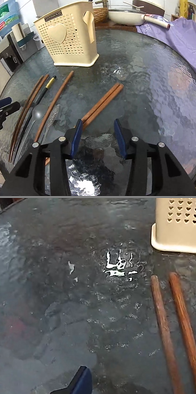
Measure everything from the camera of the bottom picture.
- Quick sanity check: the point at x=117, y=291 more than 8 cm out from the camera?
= Yes
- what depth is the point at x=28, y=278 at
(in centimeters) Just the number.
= 23.2
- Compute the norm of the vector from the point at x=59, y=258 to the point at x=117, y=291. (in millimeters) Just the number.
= 87
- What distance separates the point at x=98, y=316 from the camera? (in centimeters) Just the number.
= 18.6
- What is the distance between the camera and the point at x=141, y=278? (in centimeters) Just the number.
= 21.1
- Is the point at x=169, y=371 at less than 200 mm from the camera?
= Yes
